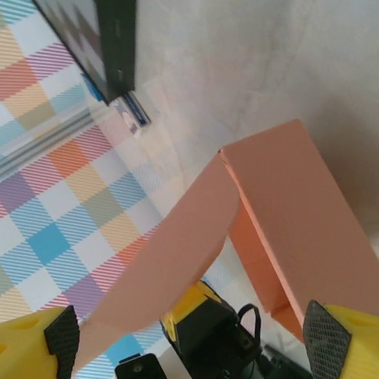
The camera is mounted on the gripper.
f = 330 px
How should I move — left/right, up/down — so the gripper aims at the box at [297, 215]?
=> Right: 48 millimetres; up: 2 millimetres.
How far back from the lens is the box at [297, 215]?
=> 145 millimetres.
